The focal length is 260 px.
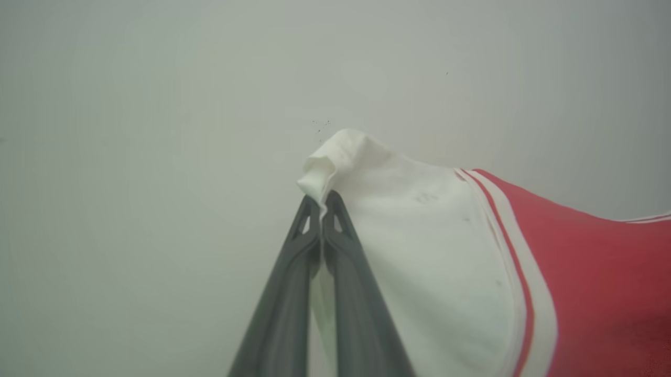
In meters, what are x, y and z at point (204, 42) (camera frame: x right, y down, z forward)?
(-0.208, -0.223, 0.404)

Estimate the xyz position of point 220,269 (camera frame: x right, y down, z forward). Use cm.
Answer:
(-19.6, 15.6, 43.9)

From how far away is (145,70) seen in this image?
0.39 m

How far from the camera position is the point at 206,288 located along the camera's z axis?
1.426 feet

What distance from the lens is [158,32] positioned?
0.39 metres

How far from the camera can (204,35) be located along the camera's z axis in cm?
40.2

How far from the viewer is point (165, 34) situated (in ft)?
1.28

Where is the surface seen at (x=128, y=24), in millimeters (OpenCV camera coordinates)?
(-320, -243, 381)

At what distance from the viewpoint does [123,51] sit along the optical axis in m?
0.38

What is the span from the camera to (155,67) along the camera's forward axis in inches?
15.37

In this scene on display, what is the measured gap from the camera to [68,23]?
1.187ft

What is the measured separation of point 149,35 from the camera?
0.39 metres
